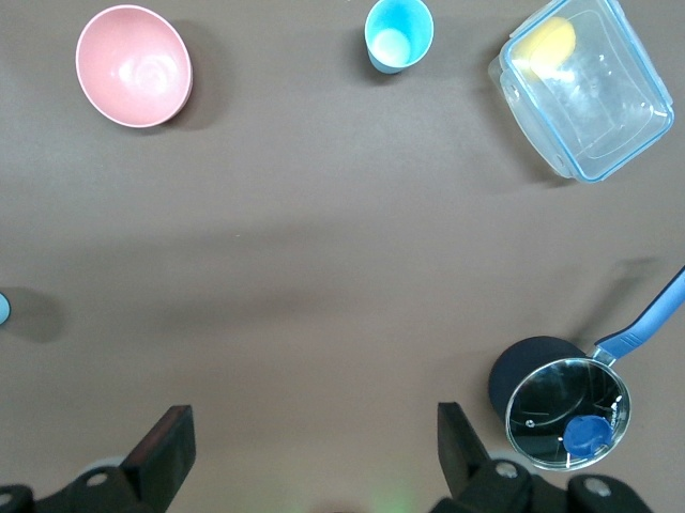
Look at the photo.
Input: Could you estimate how far the spot at (265, 154) is from the camera in centimeters?
Output: ~56 centimetres
Input: So how far away from us is the spot at (517, 75) in this picture in centimeters?
Output: ~47 centimetres
Input: How far from the camera would you say the spot at (117, 173) is in centimeters?
Output: ~57 centimetres
Input: Compute the depth of the spot at (611, 113) in camera coordinates. In centimeters, please.
Output: ~52 centimetres
